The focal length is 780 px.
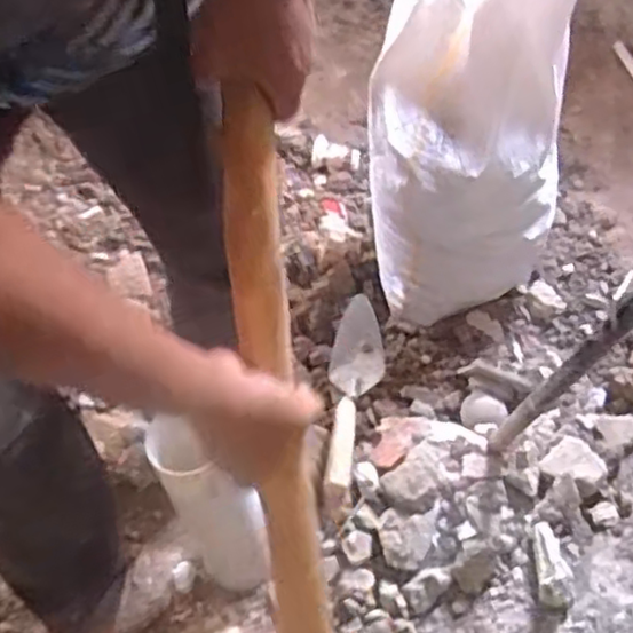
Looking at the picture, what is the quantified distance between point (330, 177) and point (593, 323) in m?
0.52

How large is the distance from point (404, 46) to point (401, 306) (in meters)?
0.40

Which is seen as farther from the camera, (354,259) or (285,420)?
(354,259)

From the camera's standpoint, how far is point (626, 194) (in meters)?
1.38

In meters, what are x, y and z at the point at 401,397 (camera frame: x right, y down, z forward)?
(0.122, 0.113, 1.119)

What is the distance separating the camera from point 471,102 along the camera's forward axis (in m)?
1.00

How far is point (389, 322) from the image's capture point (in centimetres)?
121.4

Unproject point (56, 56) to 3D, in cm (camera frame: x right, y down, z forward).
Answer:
(-18.0, -18.1, 54.2)

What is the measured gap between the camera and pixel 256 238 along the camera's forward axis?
22.25 inches

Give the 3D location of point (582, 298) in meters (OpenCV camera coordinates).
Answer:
(0.425, -0.028, 1.216)

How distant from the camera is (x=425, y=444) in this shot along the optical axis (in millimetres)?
1048

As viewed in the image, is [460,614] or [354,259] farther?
[354,259]

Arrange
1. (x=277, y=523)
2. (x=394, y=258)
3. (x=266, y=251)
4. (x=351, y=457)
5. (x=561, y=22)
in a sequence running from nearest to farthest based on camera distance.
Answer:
(x=266, y=251) < (x=277, y=523) < (x=561, y=22) < (x=351, y=457) < (x=394, y=258)

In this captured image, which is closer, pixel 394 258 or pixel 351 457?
pixel 351 457

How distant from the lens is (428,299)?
1172 mm

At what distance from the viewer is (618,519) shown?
40.19 inches

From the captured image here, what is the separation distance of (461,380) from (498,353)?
2.78 inches

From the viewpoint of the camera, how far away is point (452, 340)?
118.9cm

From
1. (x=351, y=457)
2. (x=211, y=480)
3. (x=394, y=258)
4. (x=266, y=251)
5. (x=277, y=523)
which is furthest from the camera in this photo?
(x=394, y=258)

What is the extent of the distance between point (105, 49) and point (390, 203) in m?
0.58

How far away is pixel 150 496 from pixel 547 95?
749 millimetres

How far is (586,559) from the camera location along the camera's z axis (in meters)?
1.00

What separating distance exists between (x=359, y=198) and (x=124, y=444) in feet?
1.81
